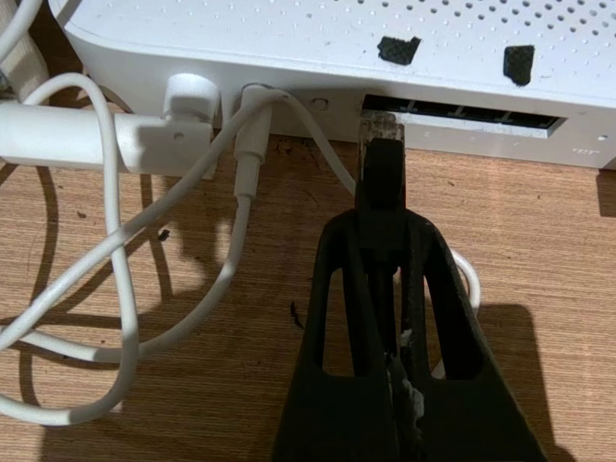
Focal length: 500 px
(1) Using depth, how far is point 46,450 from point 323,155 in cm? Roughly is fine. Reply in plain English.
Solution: About 10 centimeters apart.
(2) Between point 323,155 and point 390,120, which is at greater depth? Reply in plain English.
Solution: Farther: point 323,155
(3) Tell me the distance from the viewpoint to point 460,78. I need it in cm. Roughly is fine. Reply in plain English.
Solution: The camera is 12 centimeters from point 460,78.
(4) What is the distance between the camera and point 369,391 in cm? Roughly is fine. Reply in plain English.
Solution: Point 369,391 sits about 8 centimeters away.
